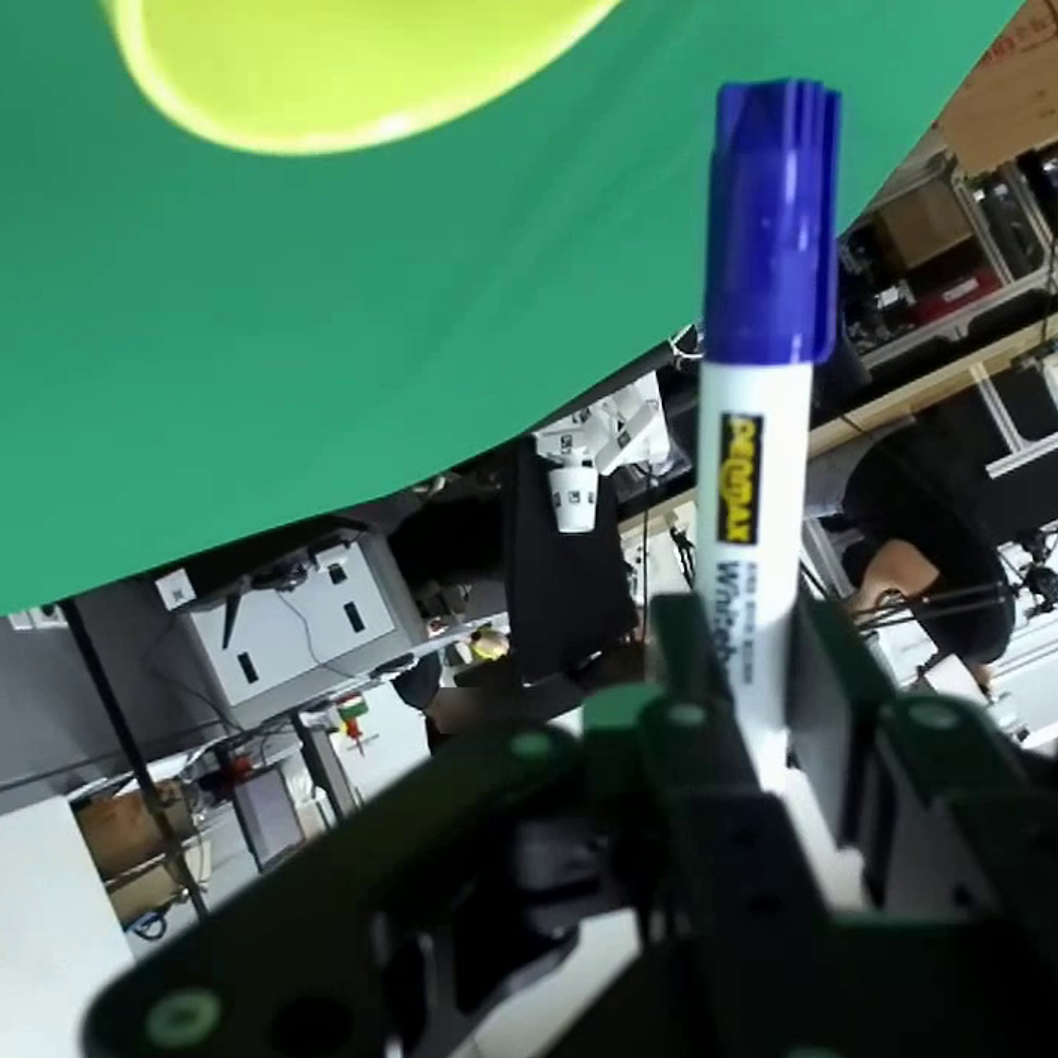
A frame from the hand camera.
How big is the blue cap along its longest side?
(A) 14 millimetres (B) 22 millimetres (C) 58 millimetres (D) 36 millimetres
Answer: D
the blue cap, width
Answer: 16 millimetres
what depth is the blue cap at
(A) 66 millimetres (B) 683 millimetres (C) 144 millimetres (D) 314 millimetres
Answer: C
